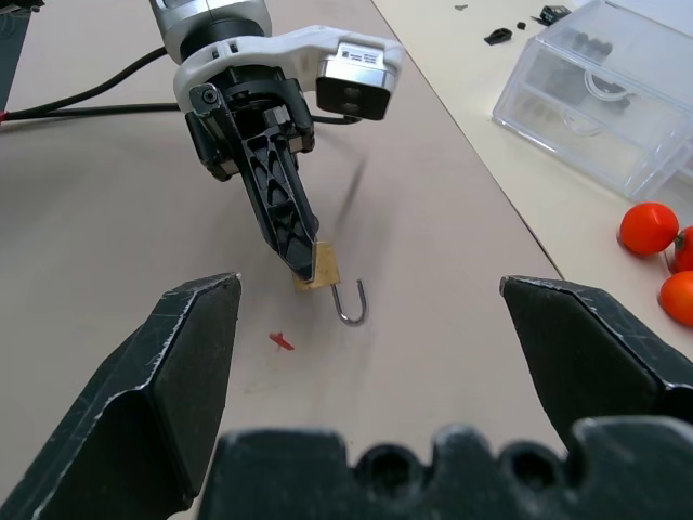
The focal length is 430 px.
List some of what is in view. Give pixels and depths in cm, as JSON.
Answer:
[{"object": "padlock", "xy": [322, 265], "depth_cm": 21.5}]

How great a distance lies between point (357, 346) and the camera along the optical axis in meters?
0.247

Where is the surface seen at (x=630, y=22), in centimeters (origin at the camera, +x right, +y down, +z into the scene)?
(31.2, -25.7, 46.4)

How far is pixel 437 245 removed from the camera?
30.9 cm

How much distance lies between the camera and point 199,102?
18.8 centimetres

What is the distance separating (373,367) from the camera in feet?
0.791

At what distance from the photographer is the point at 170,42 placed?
0.225 meters

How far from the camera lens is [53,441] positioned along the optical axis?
53mm

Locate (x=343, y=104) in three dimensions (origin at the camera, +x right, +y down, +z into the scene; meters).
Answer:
(0.000, -0.086, 0.240)

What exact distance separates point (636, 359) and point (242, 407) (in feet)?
0.625

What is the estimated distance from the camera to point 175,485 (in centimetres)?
6.6

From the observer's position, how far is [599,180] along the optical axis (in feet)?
1.304

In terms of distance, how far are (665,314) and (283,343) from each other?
276mm

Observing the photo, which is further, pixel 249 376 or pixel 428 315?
pixel 428 315

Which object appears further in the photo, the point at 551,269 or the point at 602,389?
the point at 551,269

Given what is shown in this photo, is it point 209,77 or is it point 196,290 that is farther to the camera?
point 209,77

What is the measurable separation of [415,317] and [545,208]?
0.176m

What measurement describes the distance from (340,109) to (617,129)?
272 millimetres
